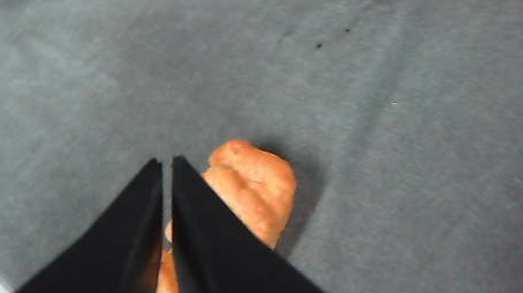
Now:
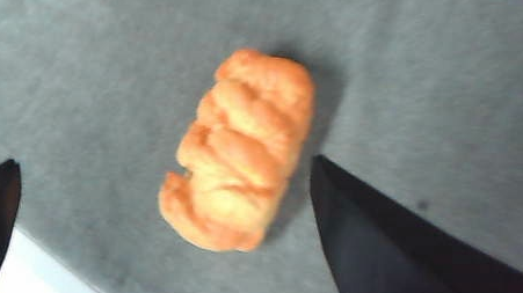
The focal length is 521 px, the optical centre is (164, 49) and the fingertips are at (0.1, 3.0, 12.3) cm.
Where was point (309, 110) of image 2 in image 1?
[289, 204]
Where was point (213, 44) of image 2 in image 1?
[209, 129]
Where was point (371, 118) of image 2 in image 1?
[344, 219]
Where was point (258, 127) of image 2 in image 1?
[243, 214]
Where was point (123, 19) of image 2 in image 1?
[128, 93]
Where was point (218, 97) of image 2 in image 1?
[210, 181]
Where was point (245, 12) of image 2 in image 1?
[240, 103]
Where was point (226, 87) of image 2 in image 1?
[218, 172]
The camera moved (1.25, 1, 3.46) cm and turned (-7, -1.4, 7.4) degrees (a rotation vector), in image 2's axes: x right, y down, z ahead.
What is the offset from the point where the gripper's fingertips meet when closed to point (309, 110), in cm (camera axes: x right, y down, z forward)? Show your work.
Same point in image 1: (289, 204)
Lens distortion: small
Without the rotation = (289, 204) rotated by (7, 1.4, -7.4) degrees = (314, 120)
Shift in y = 120 − 110 = 10 px
Pixels from centre = 120 − 49 = 71 px
Depth = (focal length × move down − pixels from centre × move ahead) / shift = (521 × 1 − 71 × 3.46) / 10 = (521 − 245.66) / 10 = 275.34 / 10 = 27.5 cm
Right of the camera = (x − centre x) × depth / focal length = (309 − 164) × 27.5 / 521 = 7.7 cm
Down from the camera = (y − centre y) × depth / focal length = (110 − 49) × 27.5 / 521 = 3.2 cm
Offset = (right, down, depth) − fingertips = (7.7, 3.2, 27.5) − (0.1, 3.0, 12.3) = (7.6, 0.2, 15.2) cm
Between the fingers? no
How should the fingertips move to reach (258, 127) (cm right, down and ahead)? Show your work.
Same point in image 1: (243, 214)
Lens distortion: small, but the shift is too small to rely on once the turn is undone
Depth ≈ 26.5 cm
Right of the camera = (x − centre x) × depth / focal length = (258 − 164) × 26.5 / 521 = 4.8 cm
Down from the camera = (y − centre y) × depth / focal length = (127 − 49) × 26.5 / 521 = 4.0 cm
Offset = (right, down, depth) − fingertips = (4.8, 4.0, 26.5) − (0.1, 3.0, 12.3) = (4.7, 1.0, 14.2) cm
Between the fingers? no
